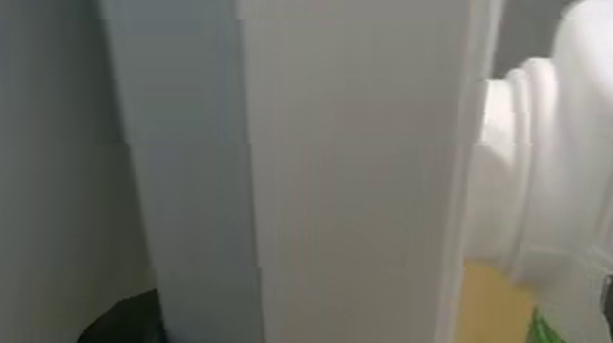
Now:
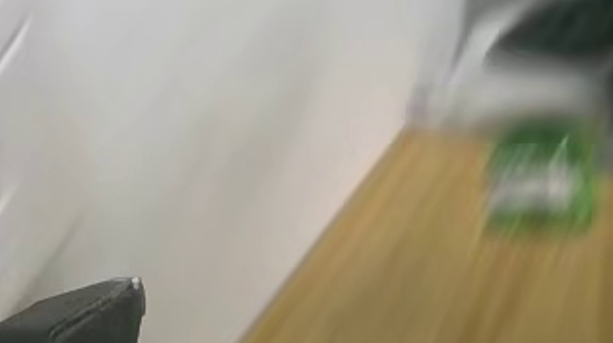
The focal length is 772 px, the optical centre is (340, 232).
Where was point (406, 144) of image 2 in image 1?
hidden
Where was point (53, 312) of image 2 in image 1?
on the gripper
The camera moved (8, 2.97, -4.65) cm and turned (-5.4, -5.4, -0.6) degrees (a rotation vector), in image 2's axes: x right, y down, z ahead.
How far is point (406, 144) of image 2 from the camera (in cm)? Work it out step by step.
Match in image 1: hidden, so can't triangulate
Depth ~ 59.3 cm
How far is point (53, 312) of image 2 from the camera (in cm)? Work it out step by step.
Match in image 1: it moves with the camera, so can't triangulate
Depth ~ 8.5 cm
